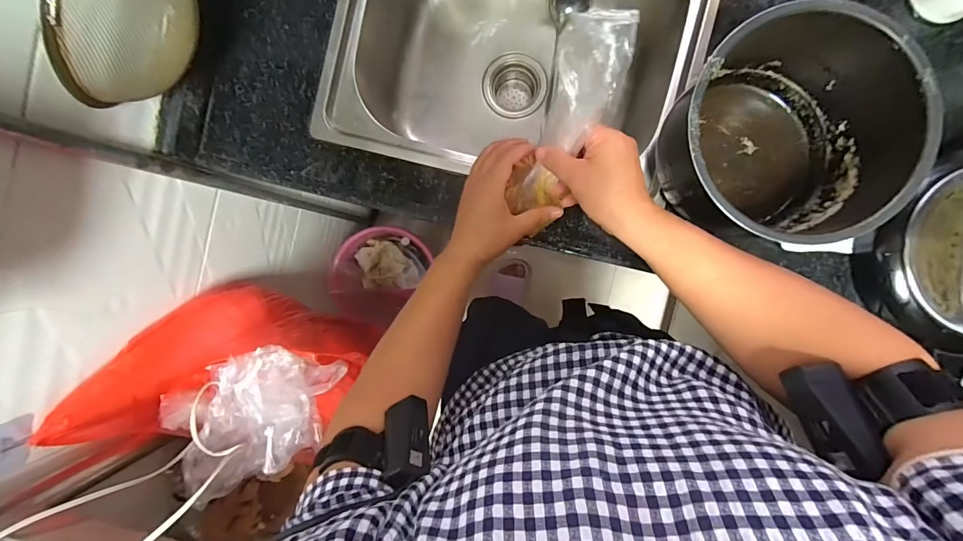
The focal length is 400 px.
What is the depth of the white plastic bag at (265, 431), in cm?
51.1
